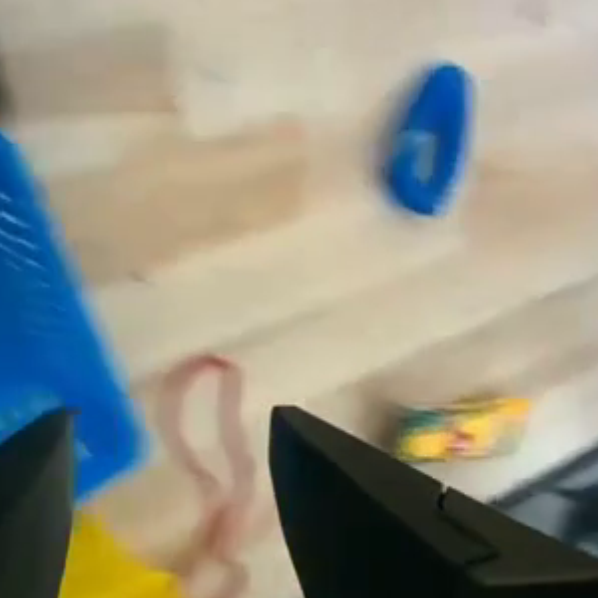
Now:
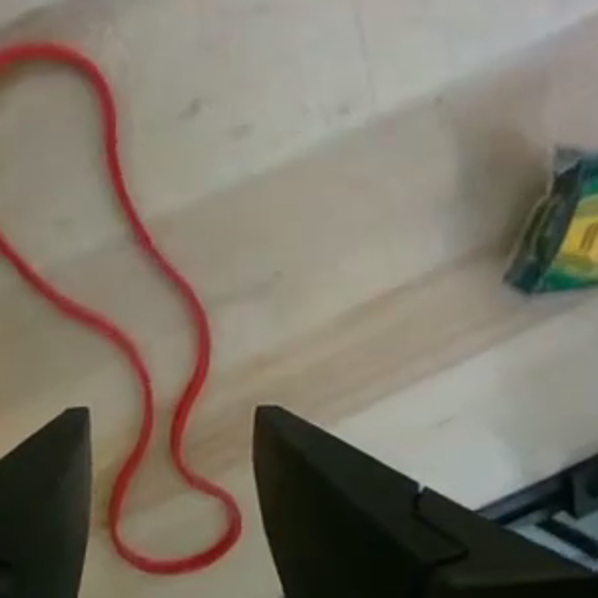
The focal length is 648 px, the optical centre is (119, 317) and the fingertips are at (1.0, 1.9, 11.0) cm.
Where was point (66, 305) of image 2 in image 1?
[192, 467]
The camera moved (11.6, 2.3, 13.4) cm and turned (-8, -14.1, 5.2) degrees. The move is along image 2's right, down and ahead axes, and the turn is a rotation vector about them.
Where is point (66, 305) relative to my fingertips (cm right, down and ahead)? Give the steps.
Same point in image 1: (192, 467)
Lens distortion: small
Corrected for the turn = (192, 467) rotated by (8, 14.1, -5.2) degrees = (368, 365)
Disparity in x = 368 - 66 = 302 px
Pixels from centre = 368 - 119 = 249 px
Depth = (focal length × move right - pixels from centre × move ahead) / disparity = (648 × 11.6 - 249 × 13.4) / 302 = (7516.8 - 3336.6) / 302 = 4180.2 / 302 = 13.8 cm
Right of the camera = (x - centre x) × depth / focal length = (66 - 119) × 13.8 / 648 = -1.1 cm
Down from the camera = (y - centre y) × depth / focal length = (305 - 317) × 13.8 / 648 = -0.3 cm
Offset = (right, down, depth) - fingertips = (-1.1, -0.3, 13.8) - (1.0, 1.9, 11.0) = (-2.1, -2.2, 2.8) cm
Would the fingertips close on that exact spot? no
